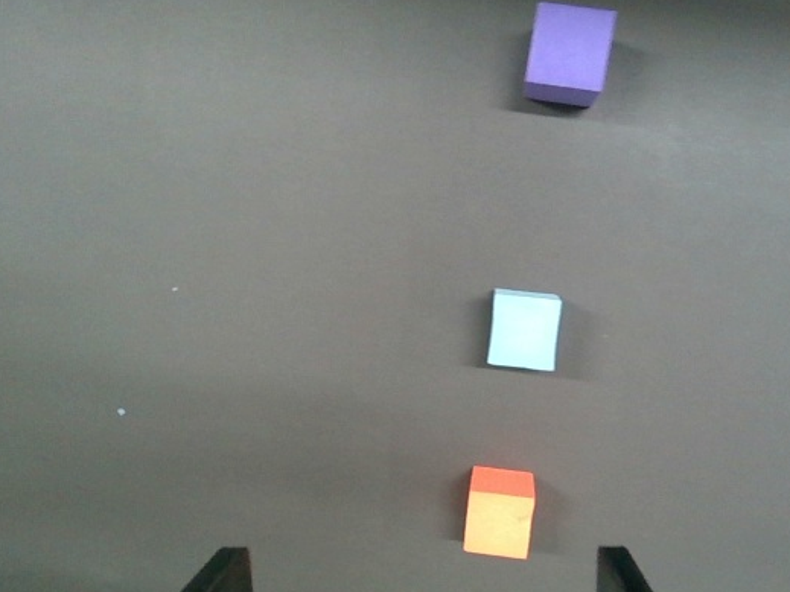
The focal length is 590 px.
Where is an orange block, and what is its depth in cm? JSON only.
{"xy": [498, 512], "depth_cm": 55.3}
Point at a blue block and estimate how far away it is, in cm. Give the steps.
Position in the image: (524, 327)
Endpoints: (520, 368), (528, 291)
Size in pixels = √((528 − 520)² + (368 − 291)²) = 77 px
True size ≈ 6.7 cm
Distance from the camera = focal length × true size ÷ size in pixels = 590 × 6.7 ÷ 77 = 51.3 cm
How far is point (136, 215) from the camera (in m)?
0.58
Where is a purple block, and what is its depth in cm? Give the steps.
Position in the image: (573, 55)
Endpoints: (528, 48), (608, 61)
Size in pixels = √((608 − 528)² + (61 − 48)²) = 81 px
True size ≈ 6.4 cm
Distance from the camera = focal length × true size ÷ size in pixels = 590 × 6.4 ÷ 81 = 46.6 cm
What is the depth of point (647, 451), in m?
0.58
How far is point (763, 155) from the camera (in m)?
0.52
